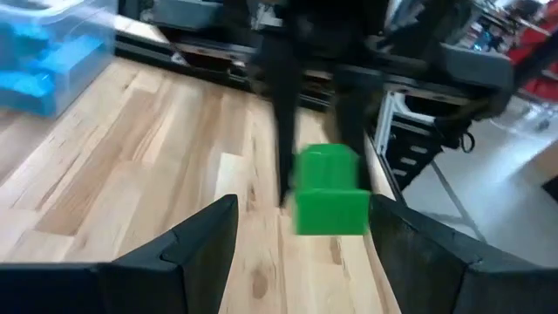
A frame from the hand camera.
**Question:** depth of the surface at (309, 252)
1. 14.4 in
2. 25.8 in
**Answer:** 1. 14.4 in

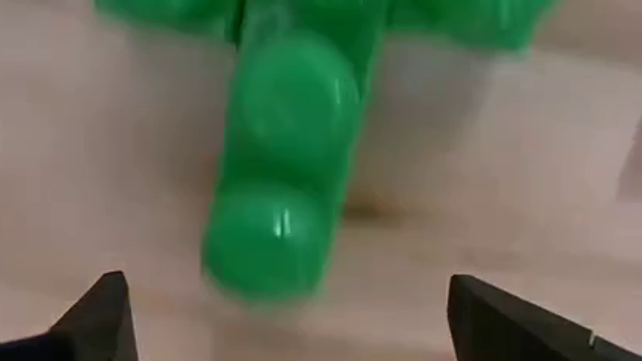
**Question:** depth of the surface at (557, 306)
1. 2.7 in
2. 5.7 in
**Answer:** 2. 5.7 in

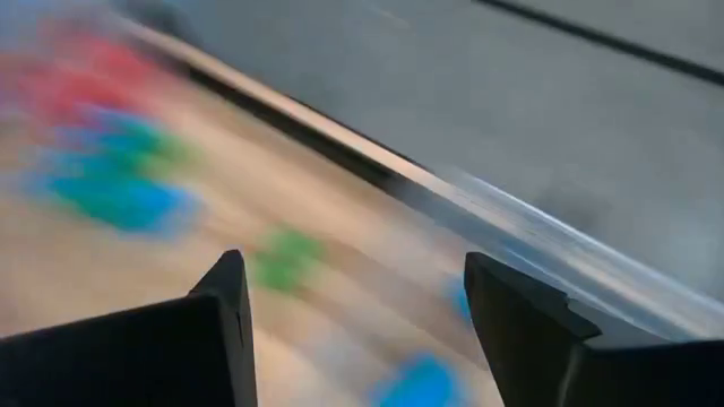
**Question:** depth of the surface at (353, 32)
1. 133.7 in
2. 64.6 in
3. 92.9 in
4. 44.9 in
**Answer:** 2. 64.6 in

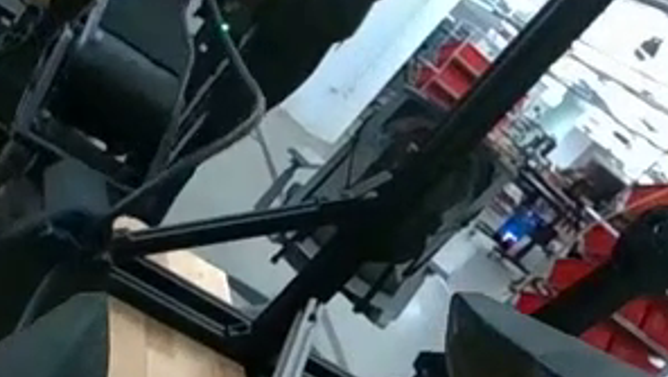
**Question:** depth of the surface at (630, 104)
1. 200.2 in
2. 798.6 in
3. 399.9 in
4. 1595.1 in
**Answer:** 1. 200.2 in

